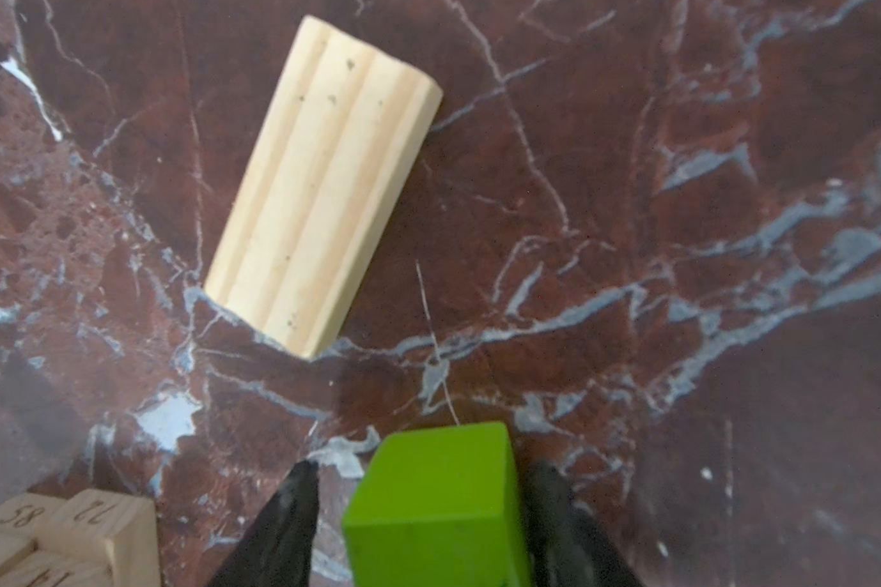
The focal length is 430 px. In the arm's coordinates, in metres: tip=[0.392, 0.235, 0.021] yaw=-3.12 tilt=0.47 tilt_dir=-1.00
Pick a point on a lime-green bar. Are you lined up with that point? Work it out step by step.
Lime-green bar: pixel (441, 518)
Spot straight below the gripper: (412, 482)
Gap right in the picture ≈ 0.009 m
Gap up in the picture ≈ 0.006 m, ignoring height (the point only appears below the landing spot because of the viewpoint)
Picture right, in the arm's axes = (cos(yaw), sin(yaw)) = (cos(-3.12), sin(-3.12)) = (-1.000, -0.022)
Picture up, in the arm's axes = (-sin(yaw), cos(yaw)) = (0.022, -1.000)
Move = gap right × picture right + gap up × picture up = 0.009 × (-1.000, -0.022) + 0.006 × (0.022, -1.000) = (-0.009, -0.006) m
New position = tip + move = (0.392, 0.235) + (-0.009, -0.006) = (0.383, 0.229) m
Distance to move = √((-0.009)² + (-0.006)²) = 0.011 m
Lined up (within 0.02 m)? 0.011 < 0.02, so yes
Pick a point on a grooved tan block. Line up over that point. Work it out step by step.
Grooved tan block: pixel (319, 186)
Spot straight below the gripper: (412, 482)
Gap right in the picture ≈ -0.018 m
Gap up in the picture ≈ 0.060 m
Picture right, in the arm's axes = (cos(yaw), sin(yaw)) = (cos(-3.12), sin(-3.12)) = (-1.000, -0.022)
Picture up, in the arm's axes = (-sin(yaw), cos(yaw)) = (0.022, -1.000)
Move = gap right × picture right + gap up × picture up = -0.018 × (-1.000, -0.022) + 0.060 × (0.022, -1.000) = (0.019, -0.060) m
New position = tip + move = (0.392, 0.235) + (0.019, -0.060) = (0.411, 0.175) m
Distance to move = √(0.019² + (-0.060)²) = 0.063 m
Lined up before the move (within 0.02 m)? 0.063 ≥ 0.02, so no
